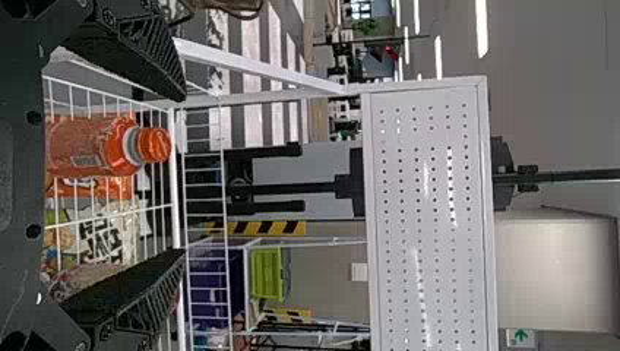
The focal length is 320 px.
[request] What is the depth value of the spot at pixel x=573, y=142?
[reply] ~7 ft.
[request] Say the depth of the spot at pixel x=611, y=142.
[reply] ~6 ft.
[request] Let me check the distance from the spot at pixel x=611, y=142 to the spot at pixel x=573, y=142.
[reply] ~1 ft.
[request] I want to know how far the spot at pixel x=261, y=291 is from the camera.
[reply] ~6 ft.
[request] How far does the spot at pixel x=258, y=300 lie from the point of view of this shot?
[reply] ~7 ft.
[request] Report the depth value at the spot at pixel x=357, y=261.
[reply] ~7 ft.
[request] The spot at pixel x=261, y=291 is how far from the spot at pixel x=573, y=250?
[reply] ~6 ft.
